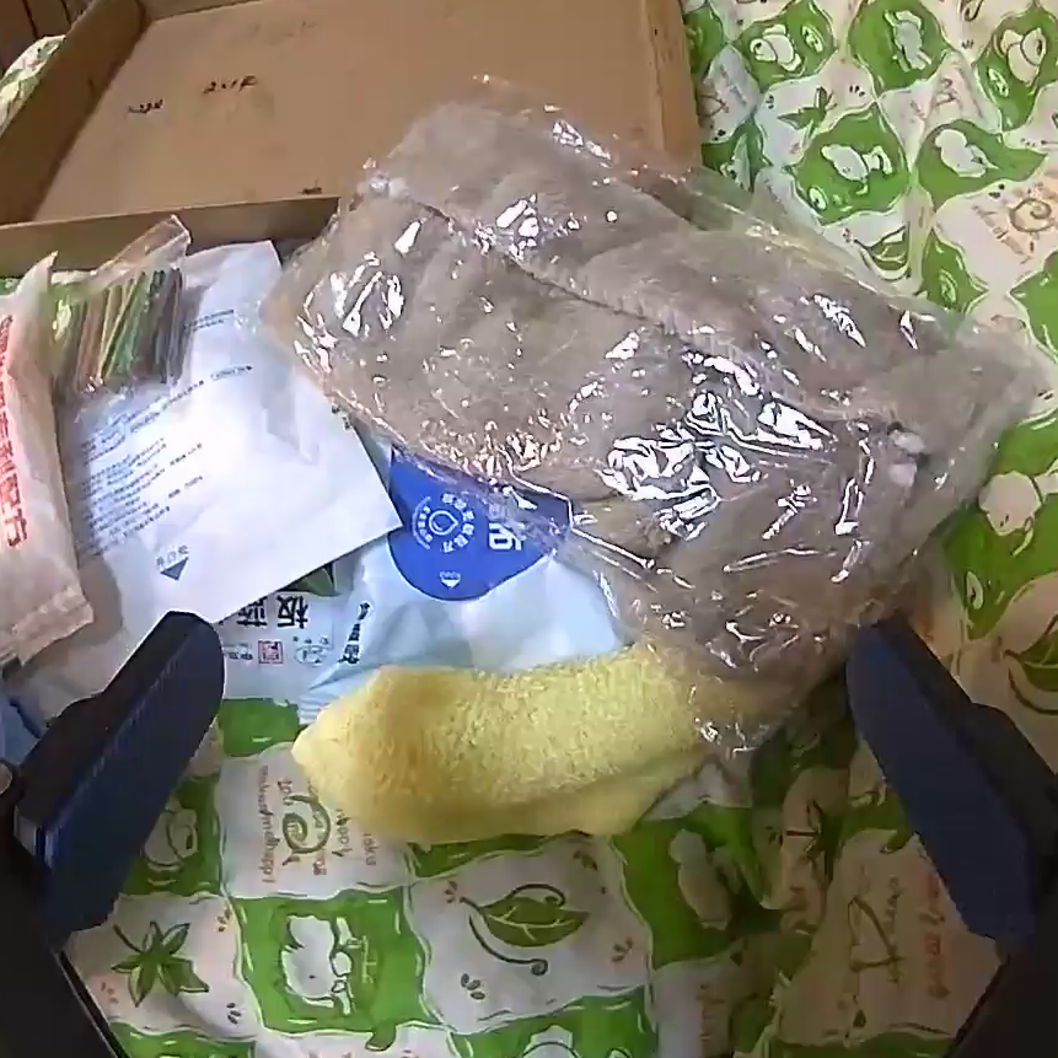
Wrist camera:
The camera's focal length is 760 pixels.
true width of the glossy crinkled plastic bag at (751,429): 9.5cm.
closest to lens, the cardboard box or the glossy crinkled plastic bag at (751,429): The glossy crinkled plastic bag.
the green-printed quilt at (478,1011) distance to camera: 12.9cm.
